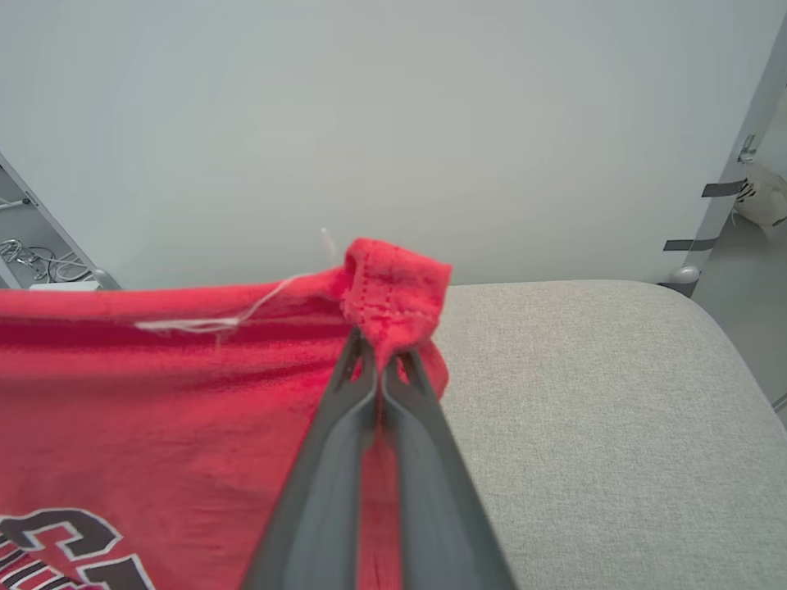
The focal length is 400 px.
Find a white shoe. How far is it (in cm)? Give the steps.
Pixel: (764, 197)
Edge pixels: (753, 222), (777, 175)
Size in the image = √((777 − 753)² + (222 − 175)²) = 53 px
True size ≈ 12.8 cm
Depth = focal length × true size ÷ size in the image = 400 × 12.8 ÷ 53 = 96.6 cm
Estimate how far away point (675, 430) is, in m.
0.33
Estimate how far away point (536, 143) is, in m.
0.53
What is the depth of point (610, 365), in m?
0.39
